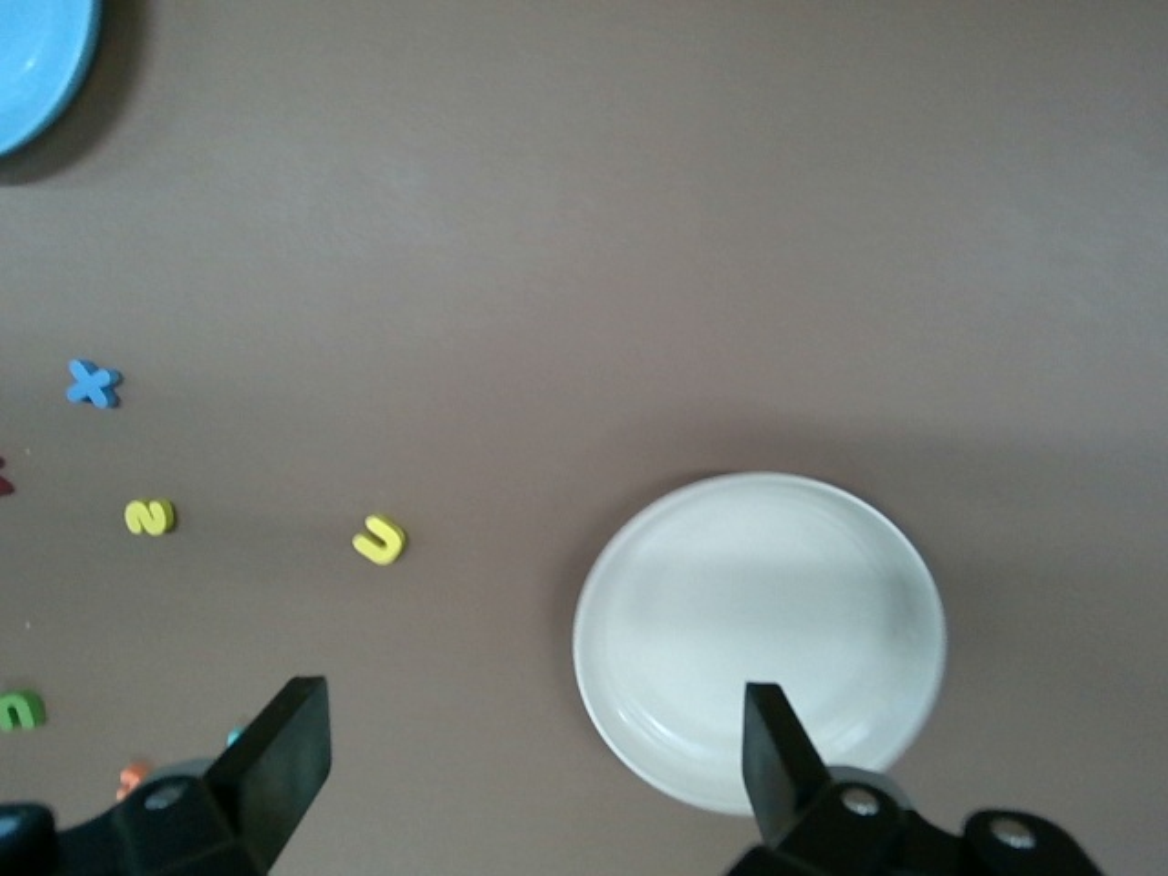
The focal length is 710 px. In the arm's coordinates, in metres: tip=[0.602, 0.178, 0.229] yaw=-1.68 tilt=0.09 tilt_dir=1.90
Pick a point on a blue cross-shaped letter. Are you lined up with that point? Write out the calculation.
Blue cross-shaped letter: at (95, 384)
Spot straight below the gripper: (597, 483)
Gap right in the picture ≈ -0.284 m
Gap up in the picture ≈ 0.060 m
Picture right, in the arm's axes = (cos(yaw), sin(yaw)) = (cos(-1.68), sin(-1.68)) = (-0.109, -0.994)
Picture up, in the arm's axes = (-sin(yaw), cos(yaw)) = (0.994, -0.109)
Move = gap right × picture right + gap up × picture up = -0.284 × (-0.109, -0.994) + 0.060 × (0.994, -0.109) = (0.091, 0.276) m
Target = tip + move = (0.602, 0.178) + (0.091, 0.276) = (0.693, 0.454) m
Length of the move = √(0.091² + 0.276²) = 0.291 m
Lined up (within 0.02 m)? 0.291 ≥ 0.02, so no
